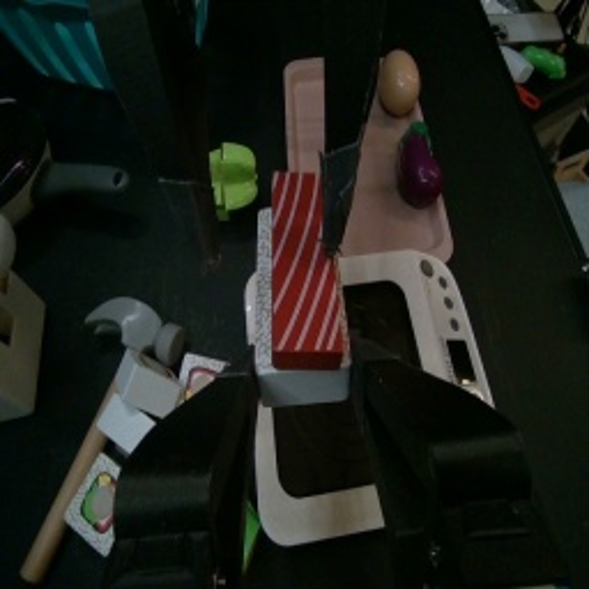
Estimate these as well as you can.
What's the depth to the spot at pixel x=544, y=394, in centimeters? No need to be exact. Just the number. 27
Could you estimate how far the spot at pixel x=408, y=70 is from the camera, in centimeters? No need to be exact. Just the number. 34
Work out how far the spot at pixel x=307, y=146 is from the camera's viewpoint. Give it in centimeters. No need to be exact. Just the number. 34
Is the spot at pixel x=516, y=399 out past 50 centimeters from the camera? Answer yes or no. no
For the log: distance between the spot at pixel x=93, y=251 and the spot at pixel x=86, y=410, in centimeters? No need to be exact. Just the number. 10
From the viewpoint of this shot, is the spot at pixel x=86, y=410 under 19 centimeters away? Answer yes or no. no
